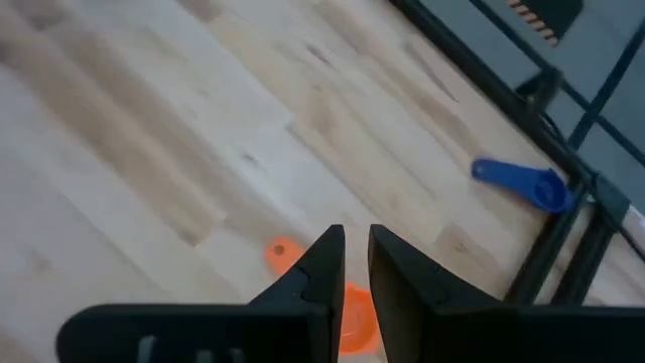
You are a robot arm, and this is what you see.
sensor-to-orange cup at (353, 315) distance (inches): 12.4
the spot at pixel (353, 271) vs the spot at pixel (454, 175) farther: spot at pixel (454, 175)
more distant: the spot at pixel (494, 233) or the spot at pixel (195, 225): spot at pixel (494, 233)
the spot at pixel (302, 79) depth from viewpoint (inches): 15.6
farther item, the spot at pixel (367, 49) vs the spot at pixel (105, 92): spot at pixel (367, 49)
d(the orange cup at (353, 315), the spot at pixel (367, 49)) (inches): 13.0
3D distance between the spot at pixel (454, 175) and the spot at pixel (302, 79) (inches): 8.9
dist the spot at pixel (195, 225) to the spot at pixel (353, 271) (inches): 6.6
